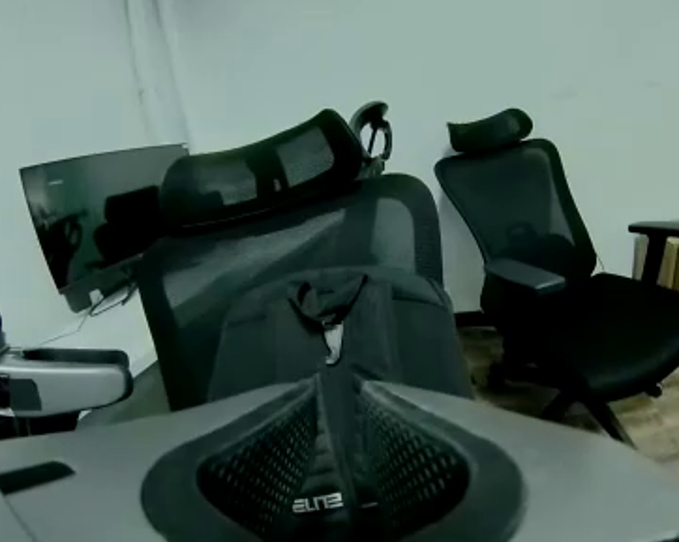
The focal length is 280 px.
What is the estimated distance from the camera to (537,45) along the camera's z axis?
830 mm

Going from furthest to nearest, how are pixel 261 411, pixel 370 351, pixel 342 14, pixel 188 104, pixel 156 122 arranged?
pixel 188 104 → pixel 156 122 → pixel 342 14 → pixel 370 351 → pixel 261 411

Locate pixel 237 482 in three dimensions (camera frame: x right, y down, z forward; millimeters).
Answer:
(-28, 60, 68)

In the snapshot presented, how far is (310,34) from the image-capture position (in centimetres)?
104.5

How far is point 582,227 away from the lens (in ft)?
2.969

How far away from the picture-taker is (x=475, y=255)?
4.107 ft

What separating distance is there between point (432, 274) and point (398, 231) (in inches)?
3.30

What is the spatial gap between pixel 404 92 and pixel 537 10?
72.2 cm

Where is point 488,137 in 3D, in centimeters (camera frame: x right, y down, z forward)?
(60.2, -52.1, 98.1)

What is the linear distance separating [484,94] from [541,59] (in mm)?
308

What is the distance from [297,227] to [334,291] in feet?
0.501

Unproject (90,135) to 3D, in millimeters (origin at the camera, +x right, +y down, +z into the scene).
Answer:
(-1047, -540, 871)

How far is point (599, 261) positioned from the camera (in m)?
1.036

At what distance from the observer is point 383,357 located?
289mm

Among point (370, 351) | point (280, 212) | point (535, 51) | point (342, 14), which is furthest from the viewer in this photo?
point (342, 14)

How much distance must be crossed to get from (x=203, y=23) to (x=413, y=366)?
1852 mm

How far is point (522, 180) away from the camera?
38.13 inches

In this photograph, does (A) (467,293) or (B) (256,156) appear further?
(A) (467,293)

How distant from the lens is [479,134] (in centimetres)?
98.5

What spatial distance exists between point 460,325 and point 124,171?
1.738m

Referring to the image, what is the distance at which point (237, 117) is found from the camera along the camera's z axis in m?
1.269

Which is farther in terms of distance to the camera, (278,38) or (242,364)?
(278,38)

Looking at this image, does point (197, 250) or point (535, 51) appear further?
point (535, 51)
